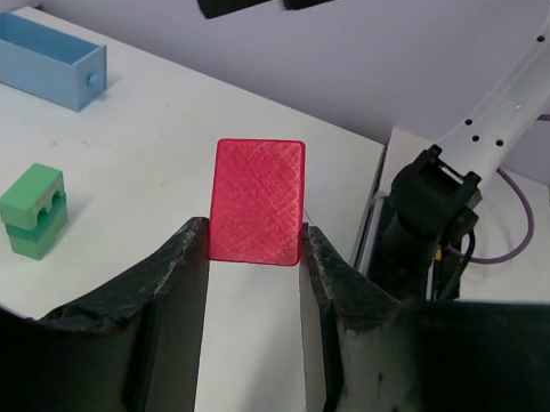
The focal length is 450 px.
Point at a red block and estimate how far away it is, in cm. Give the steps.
Location: (258, 201)
Opposite edges: (253, 263), (262, 140)
Size in pixels = sqrt((262 - 253)^2 + (263 - 140)^2) = 123 px
Actual size ≈ 4.1 cm
Distance from the camera = focal length * actual size / size in pixels = 450 * 4.1 / 123 = 15.0 cm
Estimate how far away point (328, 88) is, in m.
0.771
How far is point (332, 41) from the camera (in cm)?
72.1
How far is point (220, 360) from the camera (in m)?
0.412
